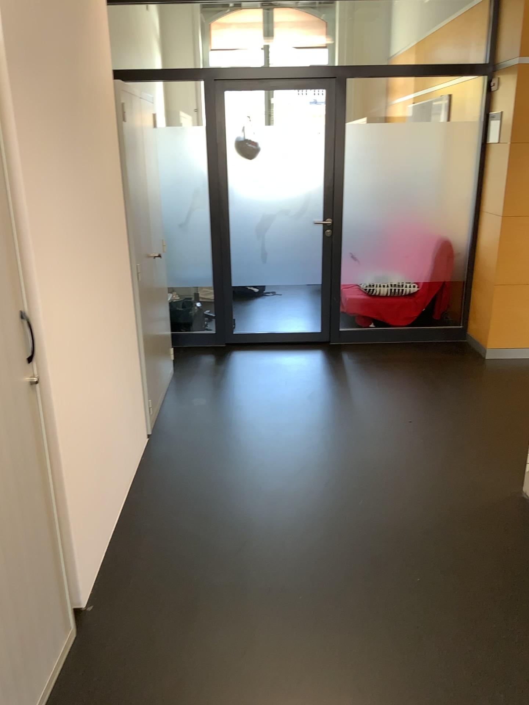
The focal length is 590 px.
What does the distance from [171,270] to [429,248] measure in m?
2.12

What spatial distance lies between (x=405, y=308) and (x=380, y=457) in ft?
6.61

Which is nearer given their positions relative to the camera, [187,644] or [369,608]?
[187,644]

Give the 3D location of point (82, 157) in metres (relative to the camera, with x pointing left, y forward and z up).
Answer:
(0.70, 2.28, 0.73)

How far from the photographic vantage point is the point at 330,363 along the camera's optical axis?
14.7 ft

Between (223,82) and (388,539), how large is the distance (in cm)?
348

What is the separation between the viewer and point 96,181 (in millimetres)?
2467

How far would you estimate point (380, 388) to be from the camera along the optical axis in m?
4.02

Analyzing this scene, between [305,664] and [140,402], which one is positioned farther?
[140,402]

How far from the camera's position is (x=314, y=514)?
265cm

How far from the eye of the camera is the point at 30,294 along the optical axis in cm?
161

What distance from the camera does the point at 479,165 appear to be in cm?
446

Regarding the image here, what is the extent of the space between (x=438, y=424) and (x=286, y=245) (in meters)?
2.01

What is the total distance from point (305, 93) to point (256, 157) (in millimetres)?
591

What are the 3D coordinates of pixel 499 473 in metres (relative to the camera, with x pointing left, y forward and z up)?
(-1.18, 2.94, -0.65)

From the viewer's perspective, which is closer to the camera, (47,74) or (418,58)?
(47,74)

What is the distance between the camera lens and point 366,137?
453 centimetres

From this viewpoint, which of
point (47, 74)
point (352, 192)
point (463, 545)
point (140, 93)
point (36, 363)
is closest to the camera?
point (36, 363)

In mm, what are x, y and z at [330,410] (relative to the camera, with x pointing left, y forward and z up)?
(-422, 3691, -412)

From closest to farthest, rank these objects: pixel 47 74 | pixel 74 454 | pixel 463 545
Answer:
pixel 47 74, pixel 74 454, pixel 463 545

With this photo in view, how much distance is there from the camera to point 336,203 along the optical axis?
4.64m

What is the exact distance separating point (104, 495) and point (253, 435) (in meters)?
1.11

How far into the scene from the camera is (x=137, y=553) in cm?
240
